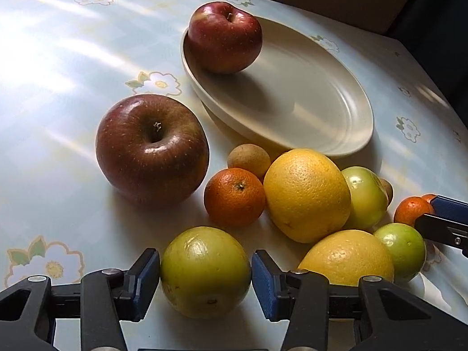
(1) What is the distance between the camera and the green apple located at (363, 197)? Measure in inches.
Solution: 8.5 in
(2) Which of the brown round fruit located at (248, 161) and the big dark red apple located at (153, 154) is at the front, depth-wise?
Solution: The big dark red apple
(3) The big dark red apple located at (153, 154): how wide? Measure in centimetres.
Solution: 6.5 cm
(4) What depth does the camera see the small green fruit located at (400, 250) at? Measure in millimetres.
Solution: 194 mm
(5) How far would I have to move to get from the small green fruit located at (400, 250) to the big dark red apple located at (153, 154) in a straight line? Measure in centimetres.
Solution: 17.1 cm
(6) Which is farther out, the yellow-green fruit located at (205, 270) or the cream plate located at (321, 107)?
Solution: The cream plate
